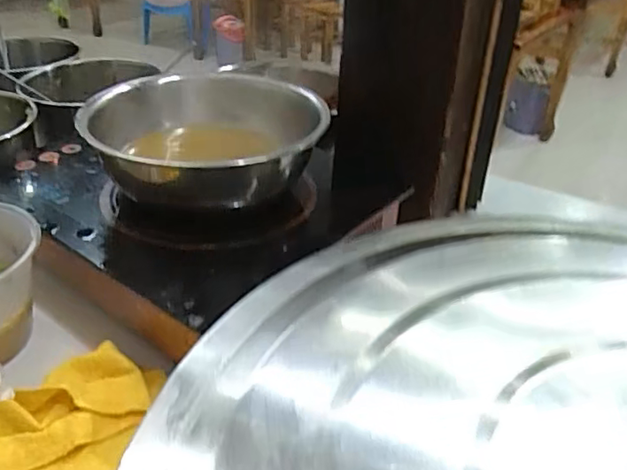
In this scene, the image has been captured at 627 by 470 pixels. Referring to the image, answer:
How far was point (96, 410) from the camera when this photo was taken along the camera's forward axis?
47.6cm

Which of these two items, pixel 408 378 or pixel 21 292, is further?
pixel 21 292

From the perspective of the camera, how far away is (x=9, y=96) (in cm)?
78.2

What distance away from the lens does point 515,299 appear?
41.6 cm

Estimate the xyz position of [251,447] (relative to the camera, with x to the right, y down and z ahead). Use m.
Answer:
(-0.034, 0.115, 0.322)

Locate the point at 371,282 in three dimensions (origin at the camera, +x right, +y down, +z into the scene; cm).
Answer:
(4.1, 3.4, 42.6)

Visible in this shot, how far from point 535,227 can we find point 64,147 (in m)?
0.545

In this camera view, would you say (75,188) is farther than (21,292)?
Yes

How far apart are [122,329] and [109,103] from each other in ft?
0.836

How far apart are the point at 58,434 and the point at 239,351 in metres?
0.196

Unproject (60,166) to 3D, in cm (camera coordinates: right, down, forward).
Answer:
(-30.5, -8.2, 68.4)

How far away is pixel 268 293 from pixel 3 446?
24.2 cm

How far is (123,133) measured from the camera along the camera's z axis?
66.9cm

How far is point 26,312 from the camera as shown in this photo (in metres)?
0.555

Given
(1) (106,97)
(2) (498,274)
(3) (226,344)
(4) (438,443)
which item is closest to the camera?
(4) (438,443)

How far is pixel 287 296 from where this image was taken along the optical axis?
16.61 inches

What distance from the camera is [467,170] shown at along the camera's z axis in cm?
78.5

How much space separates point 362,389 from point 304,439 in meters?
0.042

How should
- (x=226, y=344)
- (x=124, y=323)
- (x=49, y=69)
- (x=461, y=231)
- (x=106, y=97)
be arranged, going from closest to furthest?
1. (x=226, y=344)
2. (x=461, y=231)
3. (x=124, y=323)
4. (x=106, y=97)
5. (x=49, y=69)

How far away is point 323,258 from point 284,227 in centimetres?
13.3

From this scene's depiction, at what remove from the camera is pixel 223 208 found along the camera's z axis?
0.571 m

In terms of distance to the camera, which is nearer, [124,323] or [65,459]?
[65,459]

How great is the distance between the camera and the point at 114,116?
25.59 inches
